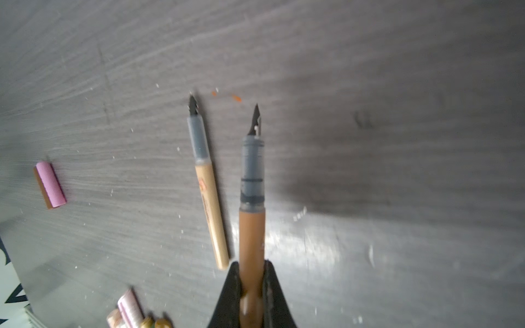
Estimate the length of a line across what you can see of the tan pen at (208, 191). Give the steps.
True size ≈ 12.3 cm
Edges: (189, 96), (224, 269)
Size in the image = sqrt((224 - 189)^2 + (269 - 96)^2) = 177 px
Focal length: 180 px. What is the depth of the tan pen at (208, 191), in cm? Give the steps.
Depth = focal length * true size / size in the image = 180 * 12.3 / 177 = 12.5 cm
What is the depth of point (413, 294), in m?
0.10
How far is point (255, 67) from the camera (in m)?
0.11
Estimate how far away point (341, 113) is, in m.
0.09
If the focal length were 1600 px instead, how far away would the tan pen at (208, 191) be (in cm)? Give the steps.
Depth = focal length * true size / size in the image = 1600 * 12.3 / 177 = 111.2 cm
